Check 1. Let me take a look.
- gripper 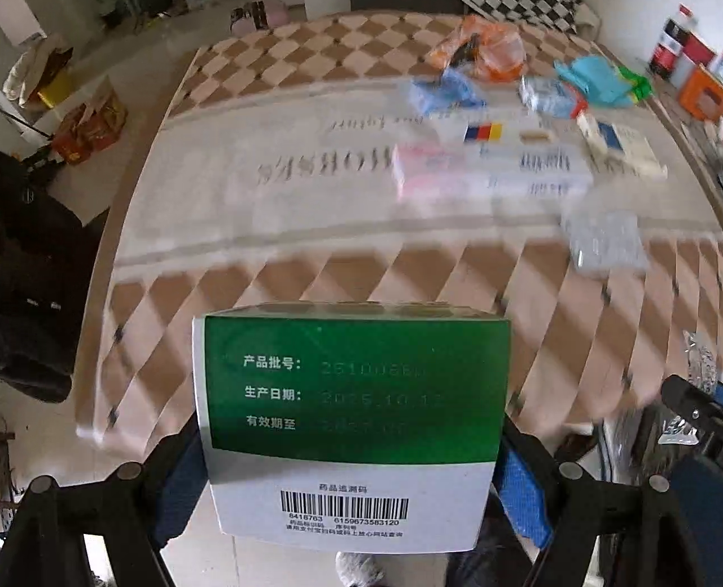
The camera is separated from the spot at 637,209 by 326 mm.
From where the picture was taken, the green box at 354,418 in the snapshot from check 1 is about 79 mm away.
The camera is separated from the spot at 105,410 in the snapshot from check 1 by 290 mm.
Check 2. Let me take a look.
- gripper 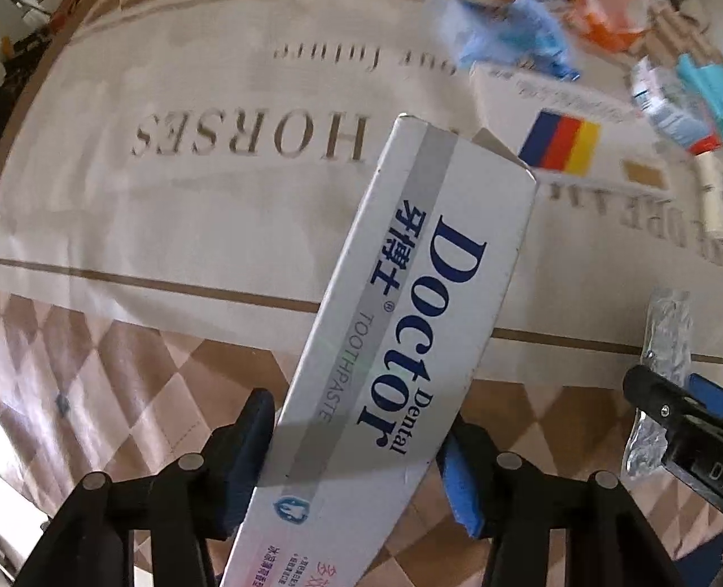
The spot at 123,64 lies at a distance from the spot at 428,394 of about 361 mm.
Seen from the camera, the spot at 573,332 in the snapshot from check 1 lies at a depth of 284 mm.
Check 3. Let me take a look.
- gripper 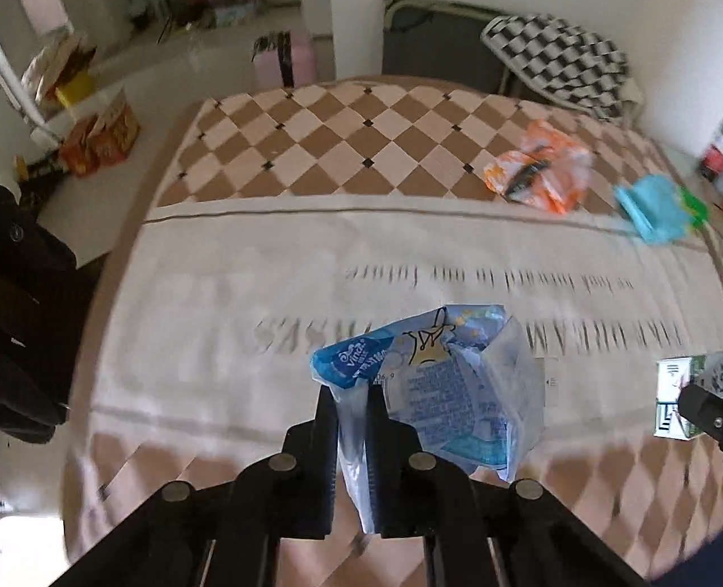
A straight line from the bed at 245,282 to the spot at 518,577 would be 297 mm long.
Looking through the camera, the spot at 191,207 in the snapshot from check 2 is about 191 mm away.
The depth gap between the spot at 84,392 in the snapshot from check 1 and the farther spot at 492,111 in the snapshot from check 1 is 96 mm.
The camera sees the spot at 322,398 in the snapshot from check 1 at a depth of 80 mm.
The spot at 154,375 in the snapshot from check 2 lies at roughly 175 mm from the camera.
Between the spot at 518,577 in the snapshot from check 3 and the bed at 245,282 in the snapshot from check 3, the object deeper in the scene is the bed at 245,282 in the snapshot from check 3.
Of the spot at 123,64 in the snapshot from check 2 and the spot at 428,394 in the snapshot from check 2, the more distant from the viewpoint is the spot at 123,64 in the snapshot from check 2.
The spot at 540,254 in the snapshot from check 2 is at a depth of 188 mm.
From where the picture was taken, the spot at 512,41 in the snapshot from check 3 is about 773 mm away.
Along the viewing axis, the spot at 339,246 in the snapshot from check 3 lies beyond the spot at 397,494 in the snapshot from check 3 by 251 mm.
